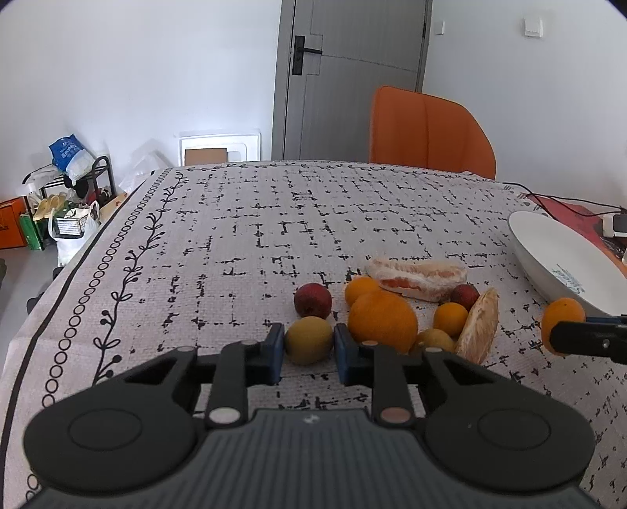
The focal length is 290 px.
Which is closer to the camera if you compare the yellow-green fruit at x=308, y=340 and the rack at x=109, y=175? yellow-green fruit
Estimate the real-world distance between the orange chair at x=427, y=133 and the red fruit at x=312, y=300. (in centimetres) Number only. 77.1
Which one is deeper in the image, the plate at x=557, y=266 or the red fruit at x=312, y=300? plate
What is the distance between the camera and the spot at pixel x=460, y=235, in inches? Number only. 11.5
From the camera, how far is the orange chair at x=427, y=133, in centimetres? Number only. 74.3
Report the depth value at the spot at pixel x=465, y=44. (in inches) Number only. 39.7
